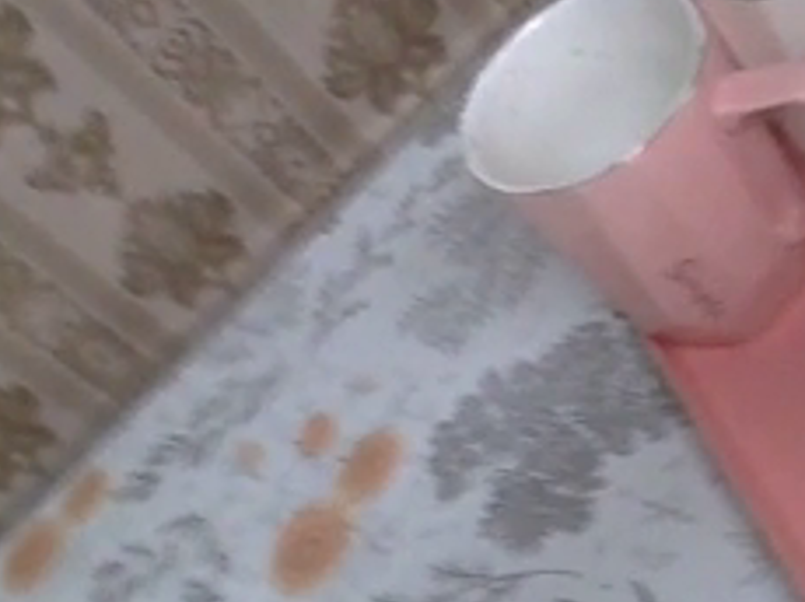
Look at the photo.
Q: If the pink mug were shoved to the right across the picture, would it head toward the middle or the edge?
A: the edge
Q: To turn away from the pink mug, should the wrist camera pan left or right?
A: left
